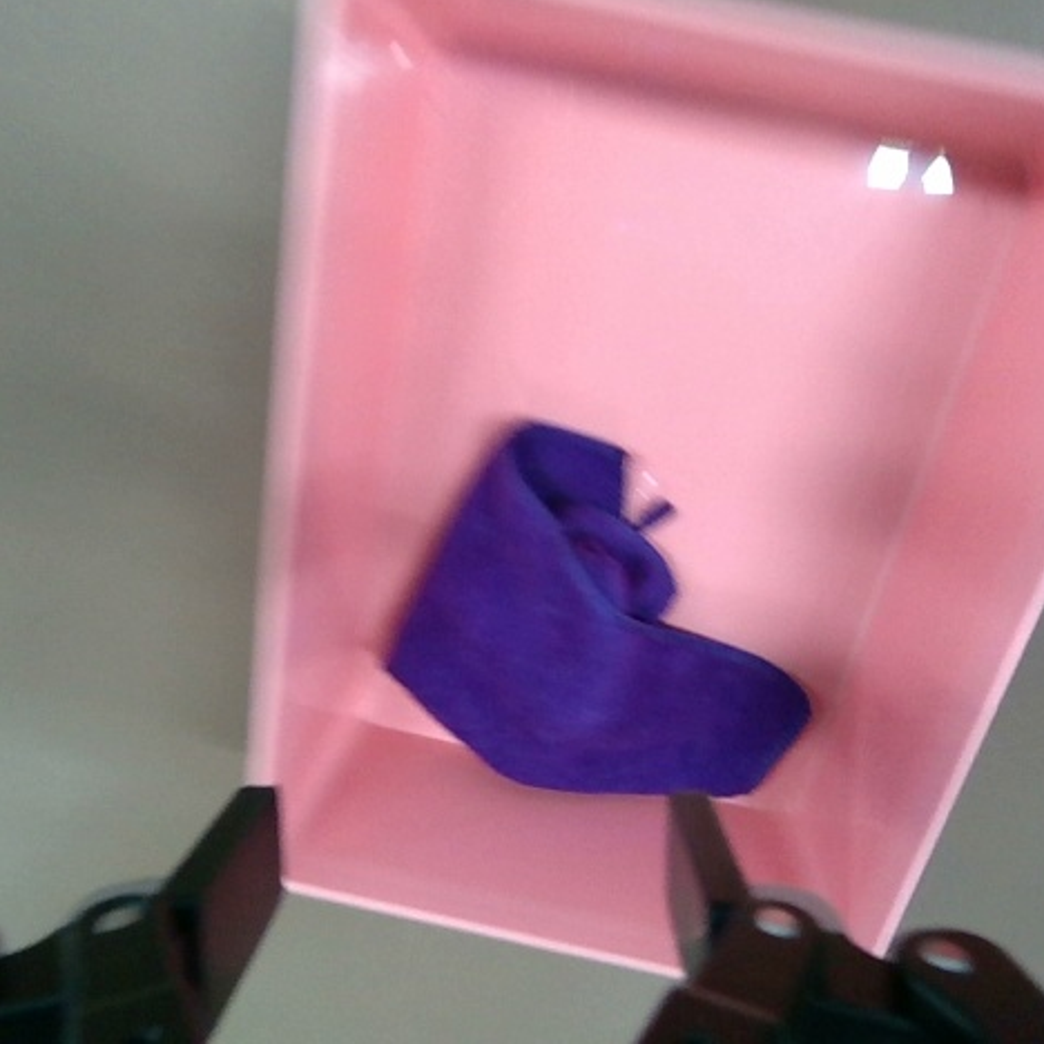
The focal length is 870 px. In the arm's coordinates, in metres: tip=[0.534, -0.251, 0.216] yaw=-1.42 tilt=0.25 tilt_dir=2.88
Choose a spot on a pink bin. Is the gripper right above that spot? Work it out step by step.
Pink bin: at (862, 275)
Going straight down, the gripper lands at: (557, 487)
Gap right in the picture ≈ 0.116 m
Gap up in the picture ≈ 0.085 m
Picture right, in the arm's axes = (cos(yaw), sin(yaw)) = (cos(-1.42), sin(-1.42)) = (0.150, -0.989)
Picture up, in the arm's axes = (-sin(yaw), cos(yaw)) = (0.989, 0.150)
Move = gap right × picture right + gap up × picture up = 0.116 × (0.150, -0.989) + 0.085 × (0.989, 0.150) = (0.101, -0.102) m
Goal = tip + move = (0.534, -0.251) + (0.101, -0.102) = (0.635, -0.353) m
Length of the move = √(0.101² + (-0.102)²) = 0.144 m
Lined up (within 0.02 m)? 0.144 ≥ 0.02, so no
